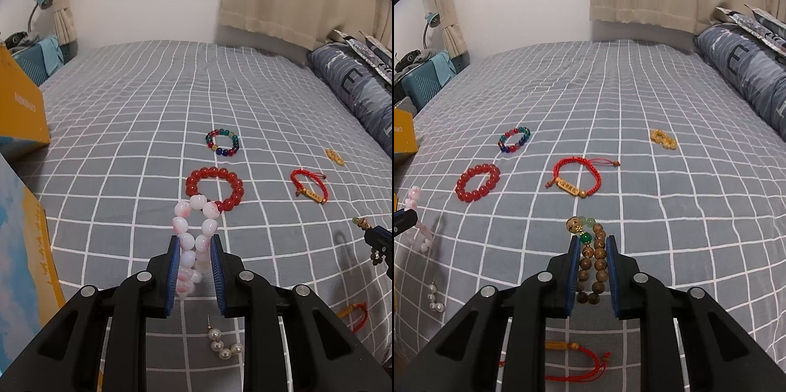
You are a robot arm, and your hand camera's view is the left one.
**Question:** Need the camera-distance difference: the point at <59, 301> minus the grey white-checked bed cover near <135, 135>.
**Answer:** -0.171 metres.

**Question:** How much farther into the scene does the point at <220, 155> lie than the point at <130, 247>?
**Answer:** 0.104 metres.

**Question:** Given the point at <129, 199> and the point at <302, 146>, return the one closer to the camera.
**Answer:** The point at <129, 199>.

